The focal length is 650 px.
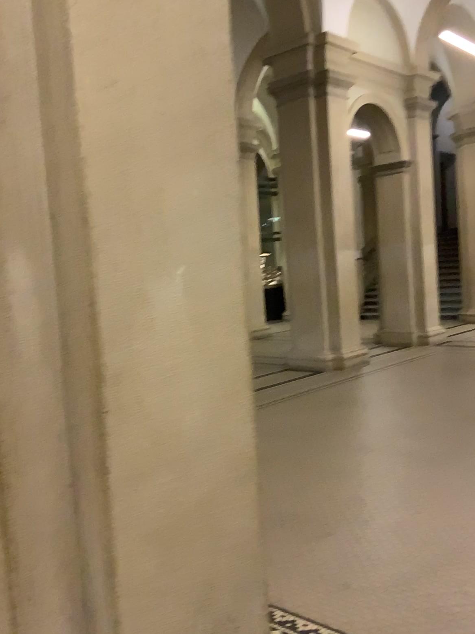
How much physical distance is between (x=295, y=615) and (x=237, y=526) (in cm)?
131

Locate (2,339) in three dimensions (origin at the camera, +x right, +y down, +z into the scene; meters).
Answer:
(-0.53, 0.05, 1.47)

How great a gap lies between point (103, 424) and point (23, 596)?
1.43ft

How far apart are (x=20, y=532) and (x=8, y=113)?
96cm

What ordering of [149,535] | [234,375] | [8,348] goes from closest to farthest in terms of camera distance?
[8,348], [149,535], [234,375]

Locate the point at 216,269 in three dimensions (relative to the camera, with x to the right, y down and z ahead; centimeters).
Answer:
(-6, -13, 177)

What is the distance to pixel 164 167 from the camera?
1625 mm

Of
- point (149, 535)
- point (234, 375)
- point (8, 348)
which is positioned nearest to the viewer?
point (8, 348)

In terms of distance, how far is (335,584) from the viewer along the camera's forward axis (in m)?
3.15

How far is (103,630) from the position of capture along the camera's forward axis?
1570mm

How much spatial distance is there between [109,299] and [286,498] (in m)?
3.05

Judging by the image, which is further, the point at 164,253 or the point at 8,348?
the point at 164,253

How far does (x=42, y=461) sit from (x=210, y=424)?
0.45 meters

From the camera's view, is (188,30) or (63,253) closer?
(63,253)

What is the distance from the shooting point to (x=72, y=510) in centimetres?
161

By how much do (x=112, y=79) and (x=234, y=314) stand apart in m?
0.70

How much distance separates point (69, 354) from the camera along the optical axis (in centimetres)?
156

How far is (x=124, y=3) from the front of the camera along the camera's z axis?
1.53 meters

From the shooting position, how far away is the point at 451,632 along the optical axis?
2.69 m

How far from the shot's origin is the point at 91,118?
146cm

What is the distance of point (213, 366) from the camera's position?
1.77m

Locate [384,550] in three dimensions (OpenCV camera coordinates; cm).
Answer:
(78, 123, 347)
